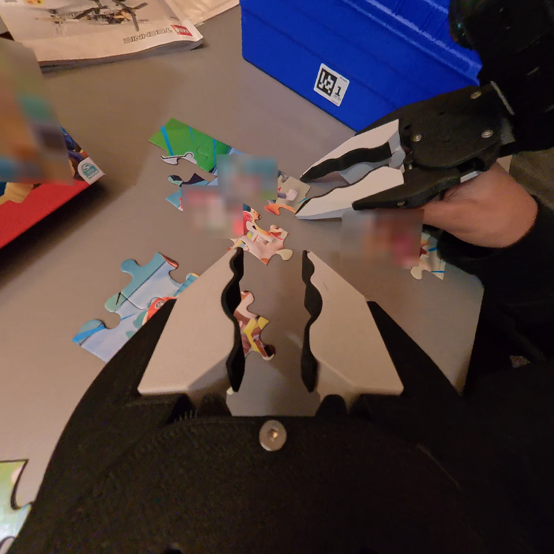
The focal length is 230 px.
Q: how far away is the point at column 166, row 145 from the camera in this shot
A: about 0.246 m
Q: Check whether the distance from the camera to the point at column 168, row 494 is below 0.087 m. (yes/no)
A: yes
Q: How far from the camera would you say the point at column 457, row 545 is?
A: about 0.037 m
Q: What distance separates the point at column 190, row 133 from the camera?
A: about 0.257 m
Q: Which would the camera see as farther away: the point at column 486, row 306 or the point at column 147, row 233?
A: the point at column 486, row 306
